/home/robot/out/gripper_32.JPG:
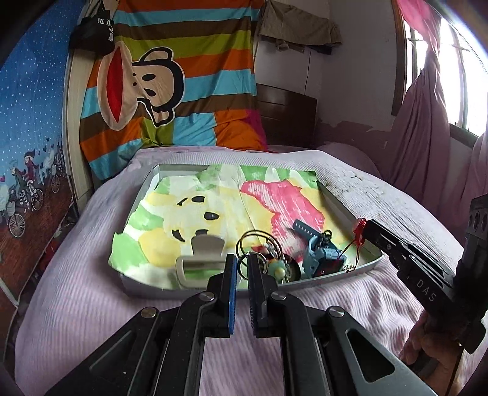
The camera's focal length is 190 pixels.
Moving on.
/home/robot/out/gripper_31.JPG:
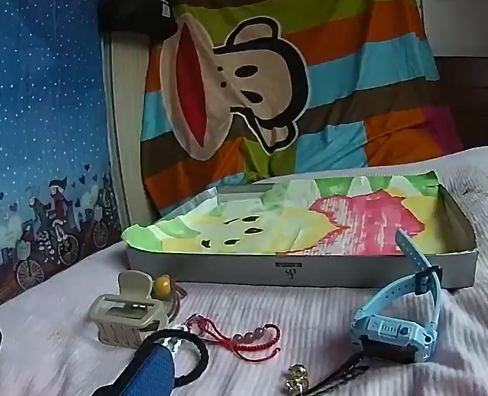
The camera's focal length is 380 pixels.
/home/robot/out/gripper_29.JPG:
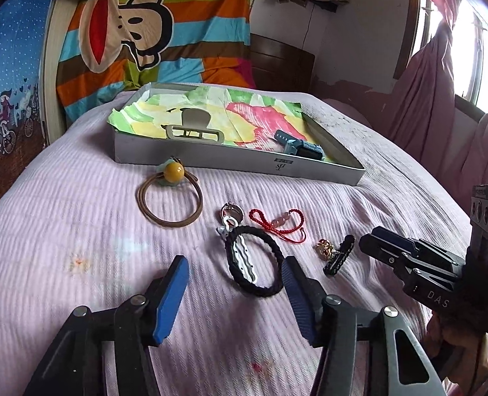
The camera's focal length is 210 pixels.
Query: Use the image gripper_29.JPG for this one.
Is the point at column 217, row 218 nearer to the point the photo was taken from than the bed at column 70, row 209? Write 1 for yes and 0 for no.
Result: 0
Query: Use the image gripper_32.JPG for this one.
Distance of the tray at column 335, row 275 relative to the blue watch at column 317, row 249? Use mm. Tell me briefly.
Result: About 38 mm apart.
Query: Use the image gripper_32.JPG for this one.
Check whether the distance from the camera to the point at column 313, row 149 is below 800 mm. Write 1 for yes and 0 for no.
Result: 0
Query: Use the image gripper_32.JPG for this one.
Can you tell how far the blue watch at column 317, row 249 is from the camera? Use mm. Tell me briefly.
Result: Around 200 mm.
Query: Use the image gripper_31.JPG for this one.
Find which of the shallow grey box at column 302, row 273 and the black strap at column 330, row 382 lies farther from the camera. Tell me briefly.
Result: The shallow grey box lies farther out.
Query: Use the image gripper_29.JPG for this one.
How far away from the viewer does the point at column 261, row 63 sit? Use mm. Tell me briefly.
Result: The depth is 1405 mm.
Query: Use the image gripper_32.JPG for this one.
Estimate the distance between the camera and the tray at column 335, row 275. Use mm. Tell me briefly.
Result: It's about 185 mm away.
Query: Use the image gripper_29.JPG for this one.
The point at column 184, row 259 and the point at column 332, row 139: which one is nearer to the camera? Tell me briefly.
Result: Pretty sure it's the point at column 184, row 259.
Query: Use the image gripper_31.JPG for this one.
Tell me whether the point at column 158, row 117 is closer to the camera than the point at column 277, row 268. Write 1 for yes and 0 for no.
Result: 0
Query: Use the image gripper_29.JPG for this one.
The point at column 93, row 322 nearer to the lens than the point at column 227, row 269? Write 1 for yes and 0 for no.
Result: 1
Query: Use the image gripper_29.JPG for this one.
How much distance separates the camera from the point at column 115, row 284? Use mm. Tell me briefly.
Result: About 90 mm.
